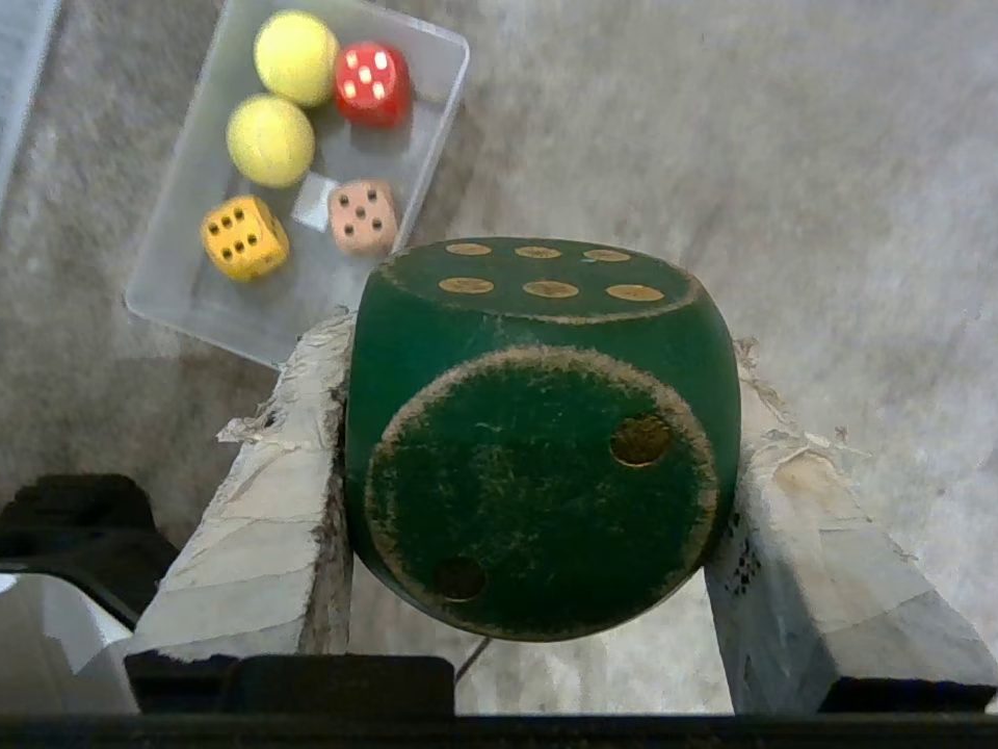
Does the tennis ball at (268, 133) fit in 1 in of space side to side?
No

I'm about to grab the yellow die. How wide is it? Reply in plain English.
2.3 in

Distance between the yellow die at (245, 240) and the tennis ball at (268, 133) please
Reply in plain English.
About 3.2 in, straight-line.

